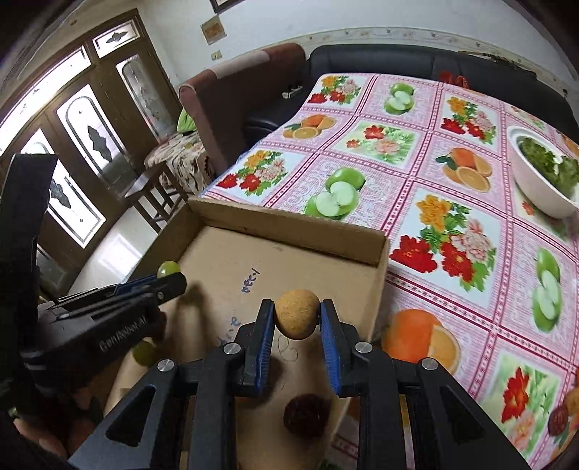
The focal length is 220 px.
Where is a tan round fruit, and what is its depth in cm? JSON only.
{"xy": [296, 307], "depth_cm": 10.8}
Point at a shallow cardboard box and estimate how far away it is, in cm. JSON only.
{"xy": [220, 243], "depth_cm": 21.7}
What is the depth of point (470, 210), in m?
0.169
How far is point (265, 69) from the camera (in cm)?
105.3
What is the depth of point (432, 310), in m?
0.136
